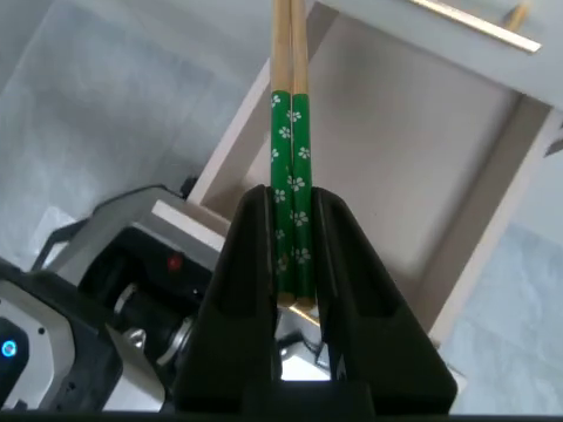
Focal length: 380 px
Query: i need the depth for the open drawer located at (416, 223)
Result: 61.3 centimetres
Query: i need the depth for the spot at (13, 40)
Result: 102.6 centimetres
Query: i need the depth for the spot at (48, 114)
Result: 107.2 centimetres
Query: i need the depth for the spot at (140, 171)
Result: 103.1 centimetres
Query: i need the depth for the spot at (558, 399)
Result: 90.3 centimetres
Query: i need the depth for the spot at (260, 157)
Result: 61.5 centimetres
Query: Distance of the spot at (555, 346) from the lens?
Result: 90.6 centimetres
Query: How far back from the lens is the spot at (120, 81)?
Result: 104.6 centimetres
